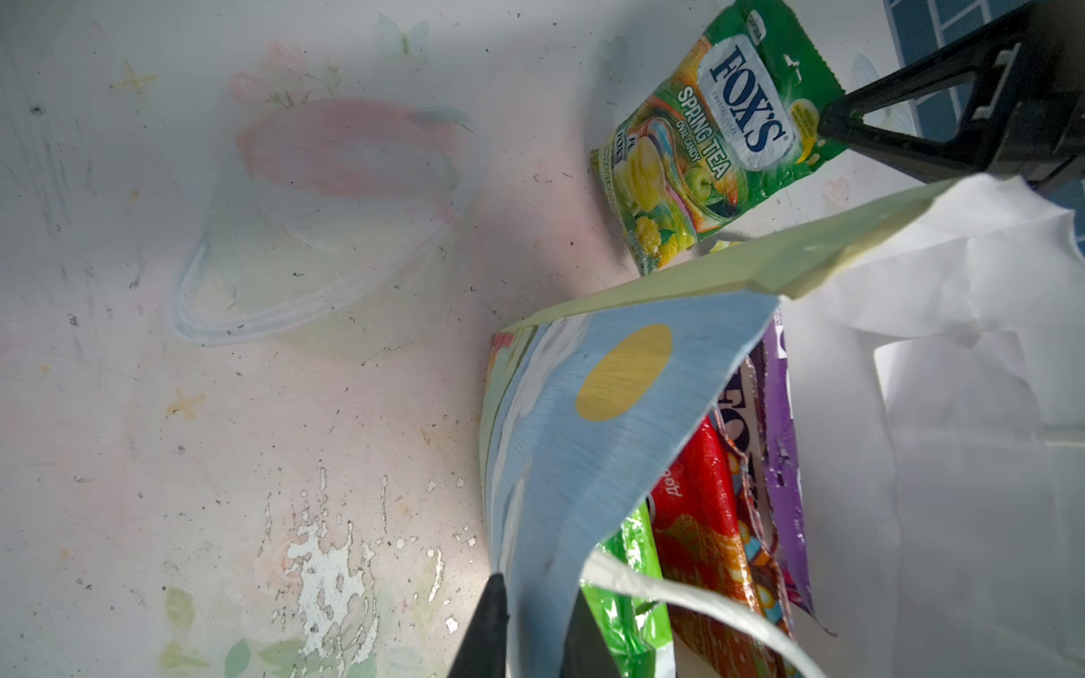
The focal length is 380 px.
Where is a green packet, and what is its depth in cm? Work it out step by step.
Location: (704, 146)
Endpoints: (673, 72), (756, 205)
Size in pixels = √((756 - 673)² + (205 - 72)²) = 157 px
Real size ≈ 10.3 cm
Distance = focal length · real size / size in pixels = 380 · 10.3 / 157 = 24.9 cm
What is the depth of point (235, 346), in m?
0.282
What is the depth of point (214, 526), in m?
0.277
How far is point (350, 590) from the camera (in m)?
0.298
